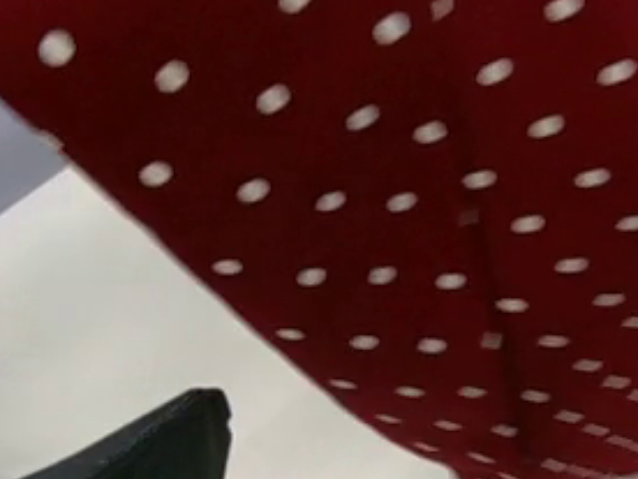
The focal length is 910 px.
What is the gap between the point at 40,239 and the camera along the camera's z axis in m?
0.681

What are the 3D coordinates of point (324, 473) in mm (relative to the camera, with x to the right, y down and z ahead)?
(4, 139, 542)

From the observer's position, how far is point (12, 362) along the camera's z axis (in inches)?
24.89

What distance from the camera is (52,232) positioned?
682mm

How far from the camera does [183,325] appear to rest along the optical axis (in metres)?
0.617

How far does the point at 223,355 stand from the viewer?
59.9 centimetres

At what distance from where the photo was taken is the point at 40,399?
0.614 meters

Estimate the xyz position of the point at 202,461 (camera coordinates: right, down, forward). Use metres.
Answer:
(-0.017, 0.034, 0.141)

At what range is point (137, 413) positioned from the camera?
59.2 cm

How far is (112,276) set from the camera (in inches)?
25.61

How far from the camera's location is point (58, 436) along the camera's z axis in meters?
0.596
